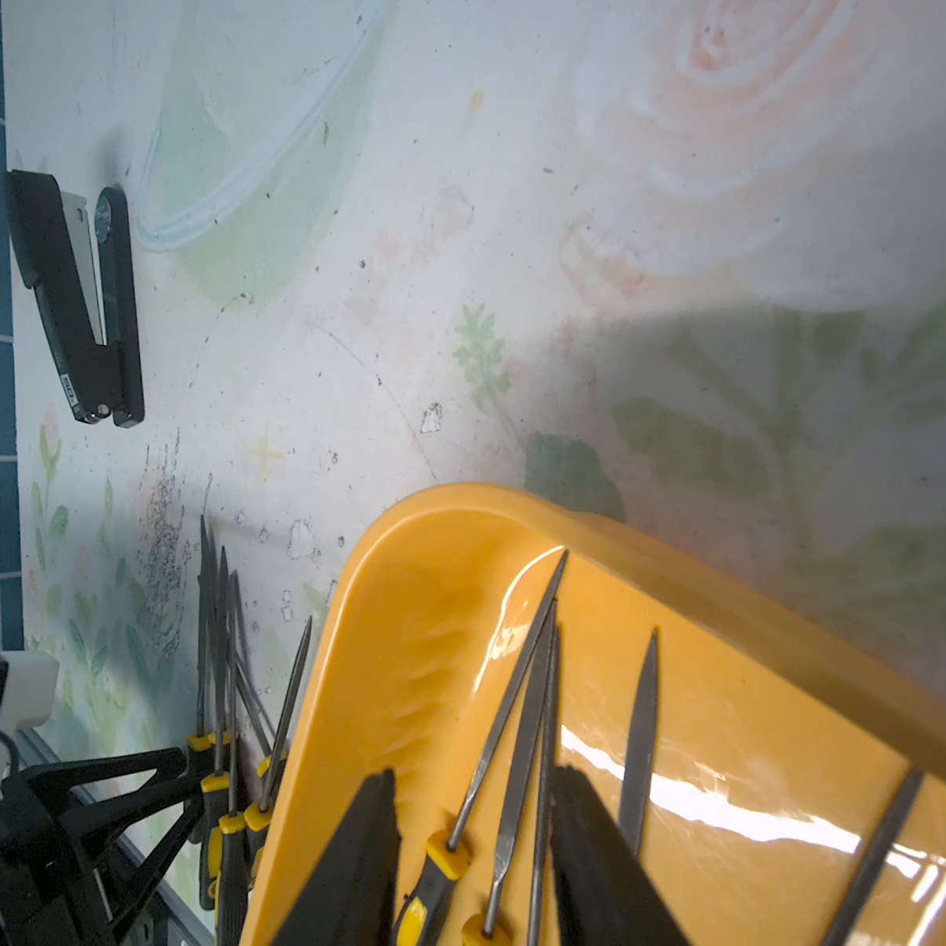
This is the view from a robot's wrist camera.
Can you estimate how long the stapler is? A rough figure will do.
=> 0.14m
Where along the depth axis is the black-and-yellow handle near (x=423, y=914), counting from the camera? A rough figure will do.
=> 0.20m
